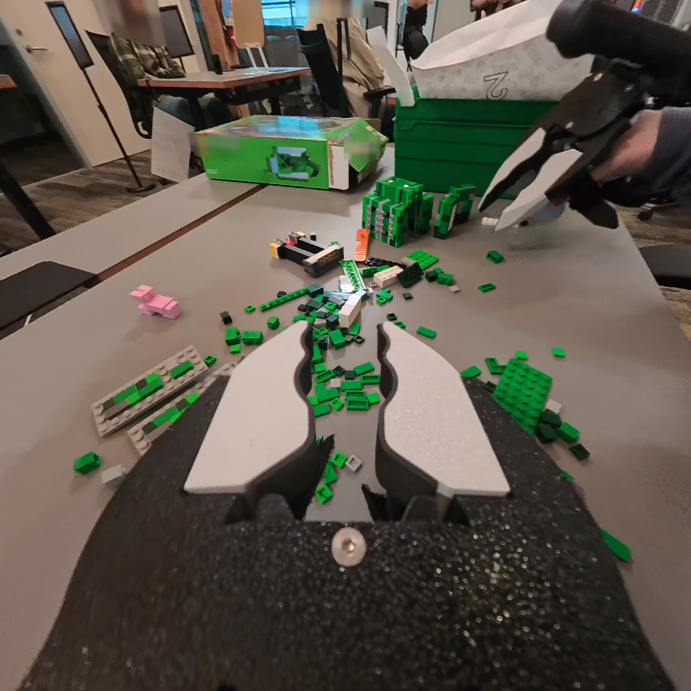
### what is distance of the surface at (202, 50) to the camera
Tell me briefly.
Roughly 3819mm.

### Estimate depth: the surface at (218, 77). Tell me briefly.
2053mm.

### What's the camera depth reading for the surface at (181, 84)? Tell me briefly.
About 1897mm.

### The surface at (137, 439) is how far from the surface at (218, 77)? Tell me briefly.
Somewhere around 2807mm.

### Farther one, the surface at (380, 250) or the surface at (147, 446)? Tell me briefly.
The surface at (380, 250) is deeper.

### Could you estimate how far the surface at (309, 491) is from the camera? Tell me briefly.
Maybe 174mm.

